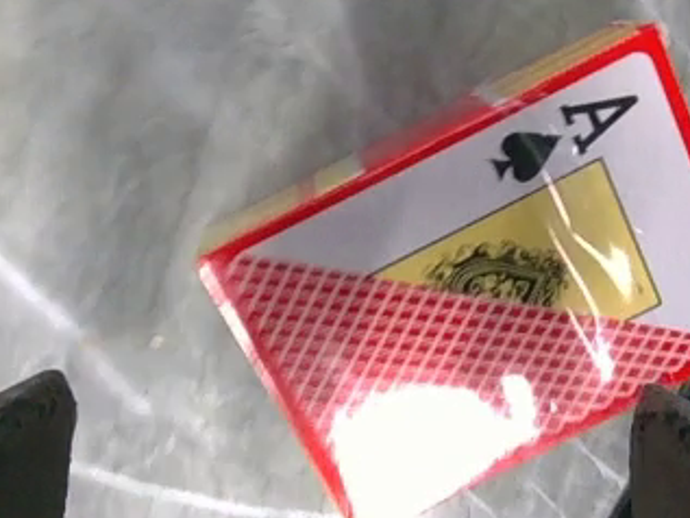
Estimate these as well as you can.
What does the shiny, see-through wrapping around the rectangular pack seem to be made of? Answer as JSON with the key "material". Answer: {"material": "plastic"}
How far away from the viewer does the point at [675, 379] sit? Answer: 17.8cm
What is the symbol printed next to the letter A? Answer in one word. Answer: Spade
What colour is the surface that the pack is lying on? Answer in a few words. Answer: Mottled grey with whitish streaks
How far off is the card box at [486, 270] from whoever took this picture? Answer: 17.0cm
